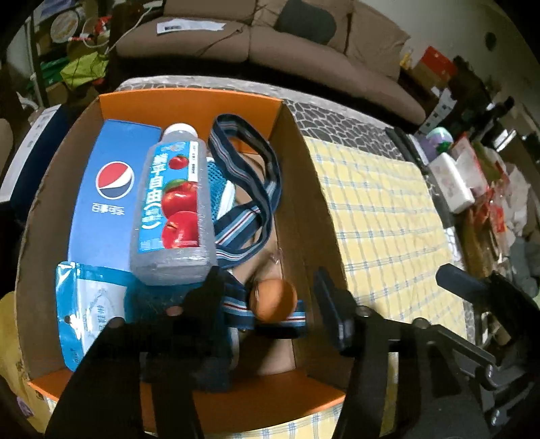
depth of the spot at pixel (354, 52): 1.015 metres
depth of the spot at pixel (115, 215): 0.154 metres
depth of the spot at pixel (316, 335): 0.151 metres
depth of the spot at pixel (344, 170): 0.342 metres
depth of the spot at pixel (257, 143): 0.250 metres
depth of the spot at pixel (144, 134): 0.189 metres
